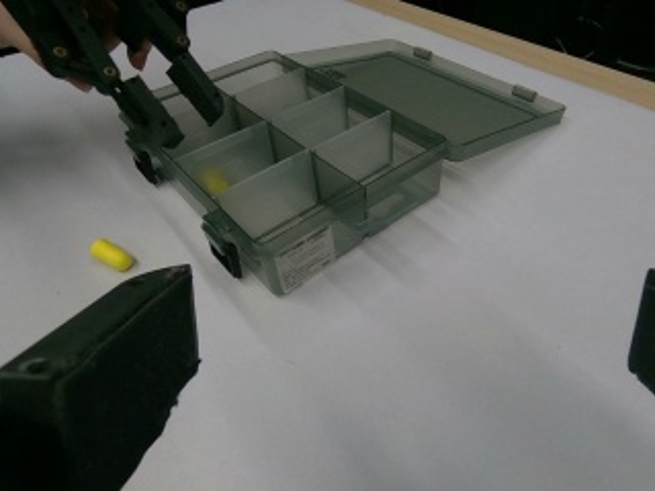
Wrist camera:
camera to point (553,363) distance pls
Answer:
Somewhere near 195mm.
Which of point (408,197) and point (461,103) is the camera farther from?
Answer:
I'd go with point (461,103).
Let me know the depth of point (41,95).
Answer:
Depth: 457mm.
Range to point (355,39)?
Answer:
It's about 484mm away.
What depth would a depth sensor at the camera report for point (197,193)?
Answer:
253mm from the camera.
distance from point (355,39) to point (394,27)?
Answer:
The distance is about 52mm.
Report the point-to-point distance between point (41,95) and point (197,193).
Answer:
roughly 313mm
